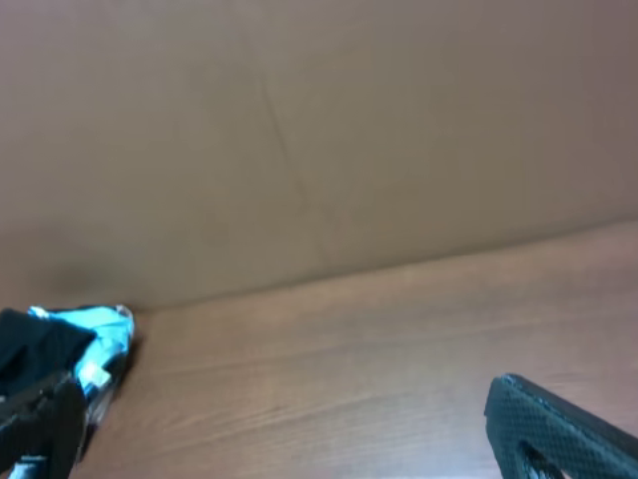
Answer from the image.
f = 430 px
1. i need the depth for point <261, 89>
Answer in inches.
24.0
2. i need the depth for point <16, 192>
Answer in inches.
27.6
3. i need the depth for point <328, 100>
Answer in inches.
24.7
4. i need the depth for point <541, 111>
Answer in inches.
26.0
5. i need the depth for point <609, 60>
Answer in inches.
24.1
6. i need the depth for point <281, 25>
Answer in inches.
21.7
